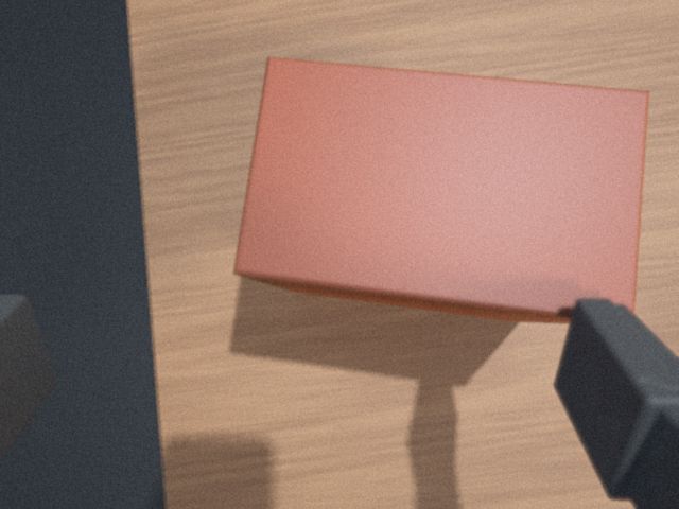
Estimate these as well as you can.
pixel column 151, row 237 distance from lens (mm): 182
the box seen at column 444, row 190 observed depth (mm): 99
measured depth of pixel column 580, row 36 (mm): 179
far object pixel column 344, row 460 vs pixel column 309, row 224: pixel column 344, row 460
